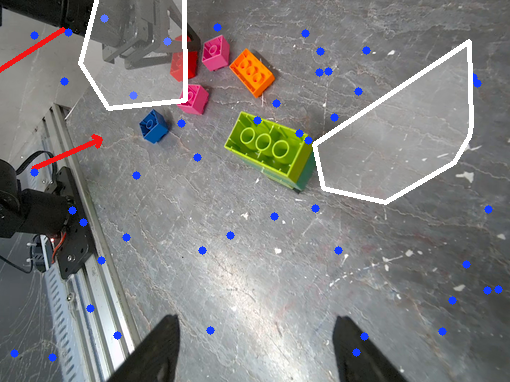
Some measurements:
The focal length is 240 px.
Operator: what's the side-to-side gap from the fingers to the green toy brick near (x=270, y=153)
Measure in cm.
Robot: right by 0.6 centimetres
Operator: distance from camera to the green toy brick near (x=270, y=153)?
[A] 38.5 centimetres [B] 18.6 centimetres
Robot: [B] 18.6 centimetres
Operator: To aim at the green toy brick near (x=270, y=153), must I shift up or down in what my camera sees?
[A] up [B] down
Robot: [A] up
